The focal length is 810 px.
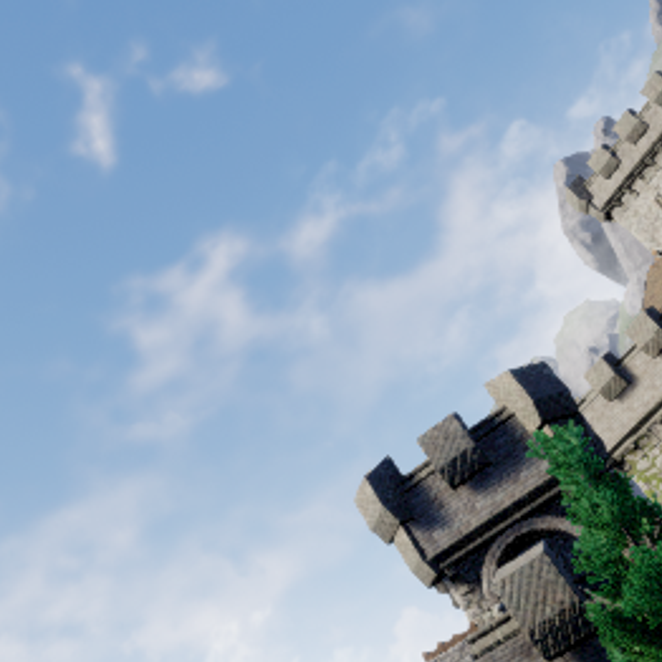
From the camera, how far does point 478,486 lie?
79.3 feet

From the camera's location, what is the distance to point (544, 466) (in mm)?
23604

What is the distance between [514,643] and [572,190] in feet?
146

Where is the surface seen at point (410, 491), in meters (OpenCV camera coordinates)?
(2.19, 4.97, 24.99)

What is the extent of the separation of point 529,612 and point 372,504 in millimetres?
8032

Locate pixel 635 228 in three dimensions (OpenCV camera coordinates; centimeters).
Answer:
(1851, -616, 5569)

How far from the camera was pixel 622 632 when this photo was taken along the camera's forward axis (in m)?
13.0

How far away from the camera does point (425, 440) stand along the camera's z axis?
81.6 feet

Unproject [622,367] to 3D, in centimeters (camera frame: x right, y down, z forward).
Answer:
(1352, 199, 4181)

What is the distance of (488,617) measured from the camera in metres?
23.1

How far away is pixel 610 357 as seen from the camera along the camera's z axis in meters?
42.6

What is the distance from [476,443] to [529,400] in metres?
1.93

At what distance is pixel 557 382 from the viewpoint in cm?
2457

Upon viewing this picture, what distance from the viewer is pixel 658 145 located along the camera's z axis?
178ft

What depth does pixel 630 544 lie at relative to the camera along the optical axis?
541 inches
